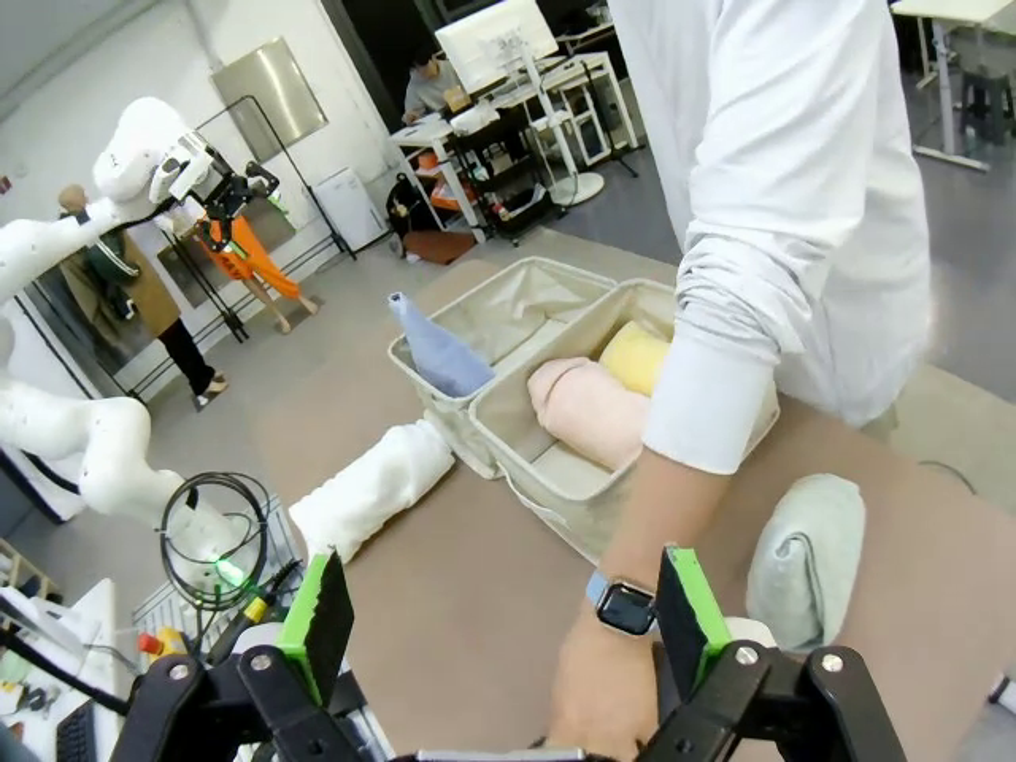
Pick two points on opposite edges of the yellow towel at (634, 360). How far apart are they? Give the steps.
Physical size ≈ 6.8 cm
Opposite edges: (622, 381), (652, 334)
Size in the image = √((652 − 622)² + (381 − 334)²) = 56 px
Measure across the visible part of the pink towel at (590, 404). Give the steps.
Physical size ≈ 9.6 cm
Opposite edges: (565, 443), (611, 375)
Size in the image = √((611 − 565)² + (443 − 375)²) = 82 px
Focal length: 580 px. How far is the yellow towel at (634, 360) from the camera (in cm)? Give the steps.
Depth = focal length × physical size ÷ size in the image = 580 × 6.8 ÷ 56 = 70.4 cm
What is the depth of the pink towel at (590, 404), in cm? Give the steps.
Depth = focal length × physical size ÷ size in the image = 580 × 9.6 ÷ 82 = 67.9 cm
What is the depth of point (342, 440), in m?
0.937
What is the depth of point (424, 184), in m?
3.797
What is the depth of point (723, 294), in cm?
37.8
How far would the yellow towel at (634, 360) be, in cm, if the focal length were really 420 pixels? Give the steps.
Depth = focal length × physical size ÷ size in the image = 420 × 6.8 ÷ 56 = 51.0 cm
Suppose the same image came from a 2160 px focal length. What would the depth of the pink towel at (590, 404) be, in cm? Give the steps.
Depth = focal length × physical size ÷ size in the image = 2160 × 9.6 ÷ 82 = 252.9 cm
